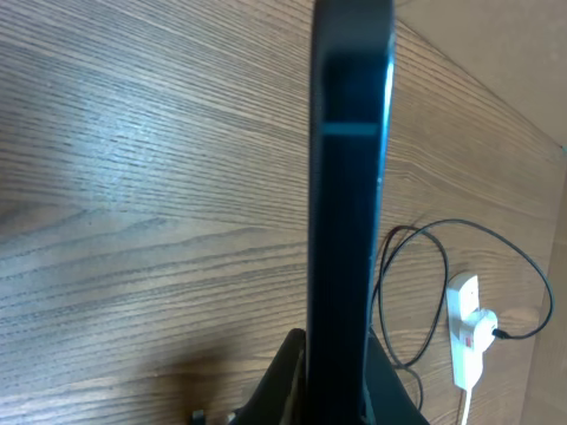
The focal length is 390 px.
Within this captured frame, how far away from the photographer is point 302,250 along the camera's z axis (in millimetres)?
386

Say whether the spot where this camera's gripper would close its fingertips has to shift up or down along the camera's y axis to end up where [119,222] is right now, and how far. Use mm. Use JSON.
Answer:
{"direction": "up", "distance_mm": 27}

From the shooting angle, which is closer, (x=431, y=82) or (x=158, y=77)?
(x=158, y=77)

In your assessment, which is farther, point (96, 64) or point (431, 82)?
point (431, 82)

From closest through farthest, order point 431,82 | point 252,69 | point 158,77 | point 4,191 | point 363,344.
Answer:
point 363,344 → point 4,191 → point 158,77 → point 252,69 → point 431,82

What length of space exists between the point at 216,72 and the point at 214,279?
168 mm

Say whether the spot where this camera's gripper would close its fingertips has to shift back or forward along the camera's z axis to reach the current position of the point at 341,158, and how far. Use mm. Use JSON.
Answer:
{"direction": "back", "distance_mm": 45}

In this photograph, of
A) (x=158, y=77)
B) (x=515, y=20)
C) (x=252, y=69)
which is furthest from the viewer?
(x=515, y=20)

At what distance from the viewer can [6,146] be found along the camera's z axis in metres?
0.237

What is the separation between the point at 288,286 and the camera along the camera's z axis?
14.97 inches

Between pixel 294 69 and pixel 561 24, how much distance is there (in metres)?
0.289

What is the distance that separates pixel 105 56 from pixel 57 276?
14.7cm

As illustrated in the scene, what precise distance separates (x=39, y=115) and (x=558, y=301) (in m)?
1.033

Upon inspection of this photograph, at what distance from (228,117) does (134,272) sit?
140 millimetres

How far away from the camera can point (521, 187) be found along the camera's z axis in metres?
0.708

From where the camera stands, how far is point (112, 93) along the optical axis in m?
0.267

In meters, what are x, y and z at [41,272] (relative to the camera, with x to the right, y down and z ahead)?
(-0.152, 0.038, 0.255)

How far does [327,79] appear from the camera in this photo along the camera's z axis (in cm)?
4.7

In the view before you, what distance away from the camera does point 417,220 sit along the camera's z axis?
1.652 feet

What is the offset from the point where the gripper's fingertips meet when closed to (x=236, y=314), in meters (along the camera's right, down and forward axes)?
(-0.049, 0.057, 0.253)

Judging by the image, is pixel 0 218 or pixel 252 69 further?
pixel 252 69

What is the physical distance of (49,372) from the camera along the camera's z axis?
0.868 feet

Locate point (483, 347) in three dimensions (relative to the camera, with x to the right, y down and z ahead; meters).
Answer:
(0.310, 0.210, 0.566)

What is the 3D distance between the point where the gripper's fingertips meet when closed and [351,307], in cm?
4.1

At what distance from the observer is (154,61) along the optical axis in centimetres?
27.9

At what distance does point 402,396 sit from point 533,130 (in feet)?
2.707

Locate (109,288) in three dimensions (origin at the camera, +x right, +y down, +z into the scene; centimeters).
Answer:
(-12.2, 5.4, 28.1)
